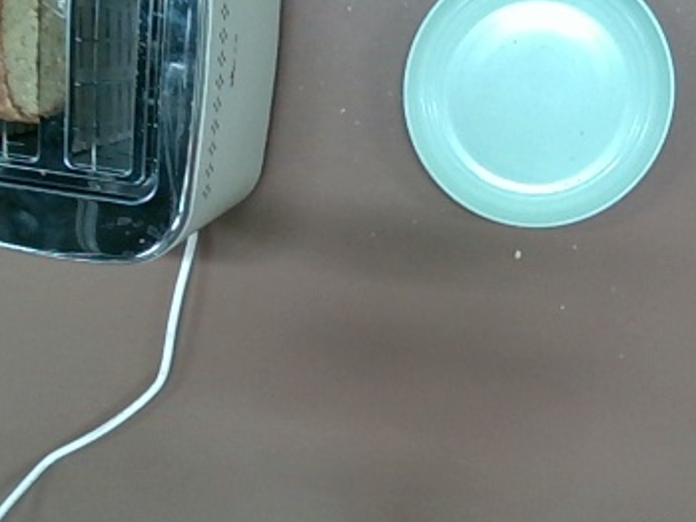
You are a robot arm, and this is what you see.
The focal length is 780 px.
The surface at [649, 323] has a depth from the camera of 610 millimetres.
From where the picture was taken, the surface at [34, 489] is about 741 millimetres away.
Measured from the camera, the closer of the surface at [242, 399] and the surface at [673, 236] is the surface at [673, 236].
